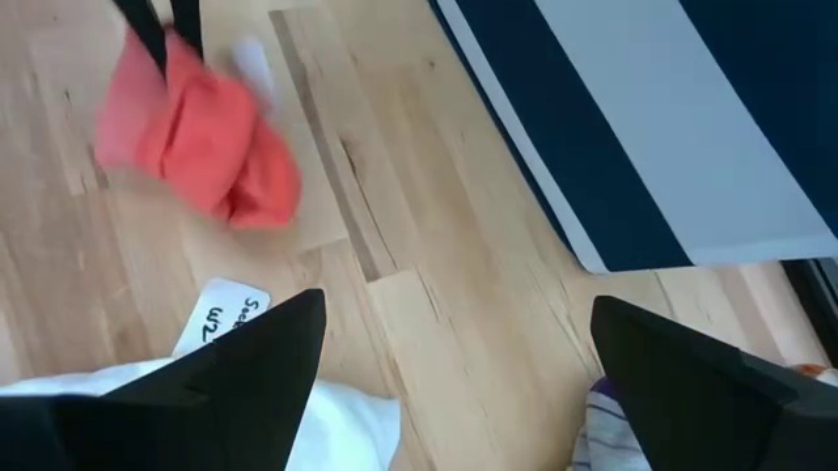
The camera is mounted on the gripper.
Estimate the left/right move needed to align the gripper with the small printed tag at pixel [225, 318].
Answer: It comes to 12 cm left.
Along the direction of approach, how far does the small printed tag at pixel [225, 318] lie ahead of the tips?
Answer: Around 10 cm to go.
